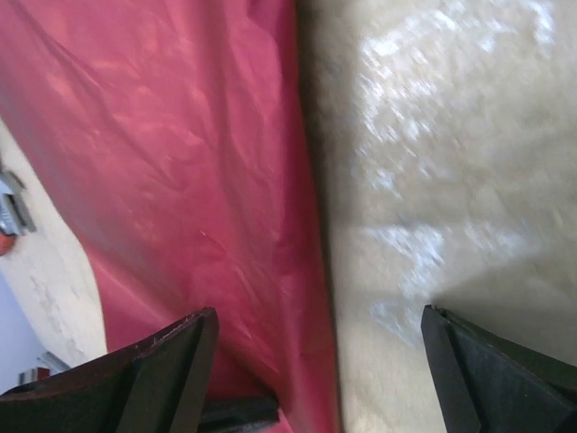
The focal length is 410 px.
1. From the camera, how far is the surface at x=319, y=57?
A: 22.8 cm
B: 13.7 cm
B
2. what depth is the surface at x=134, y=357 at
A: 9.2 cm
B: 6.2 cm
A
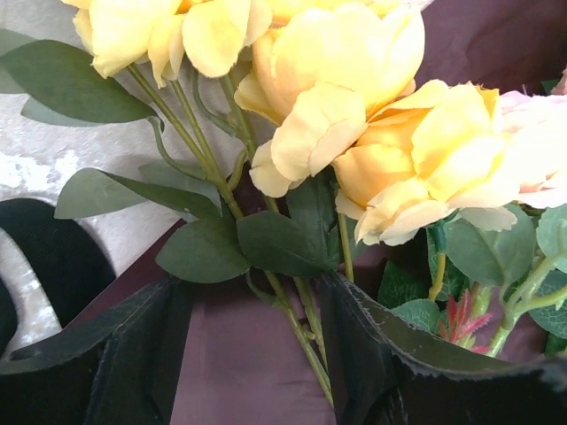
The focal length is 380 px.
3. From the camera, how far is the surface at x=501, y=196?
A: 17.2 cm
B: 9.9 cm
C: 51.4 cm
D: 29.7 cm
B
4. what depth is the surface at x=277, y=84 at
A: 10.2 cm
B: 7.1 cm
A
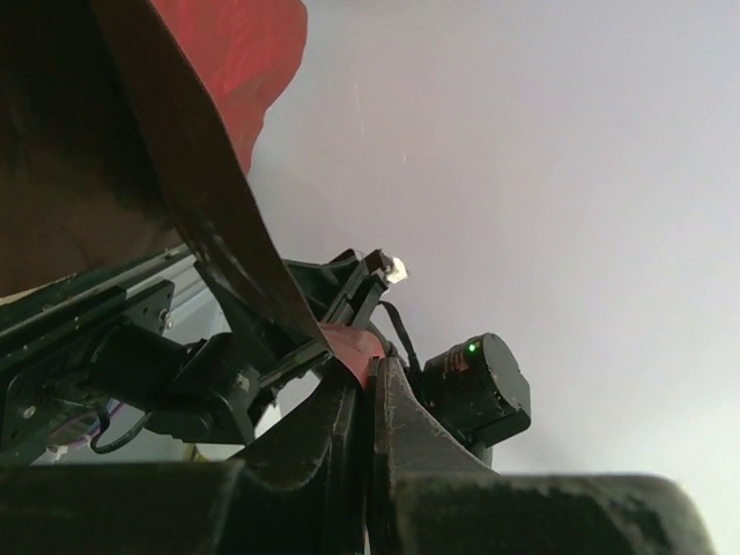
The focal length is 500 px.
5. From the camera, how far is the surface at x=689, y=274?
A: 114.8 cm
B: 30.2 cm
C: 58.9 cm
C
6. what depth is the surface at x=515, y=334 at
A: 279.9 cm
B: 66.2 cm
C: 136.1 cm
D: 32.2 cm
B
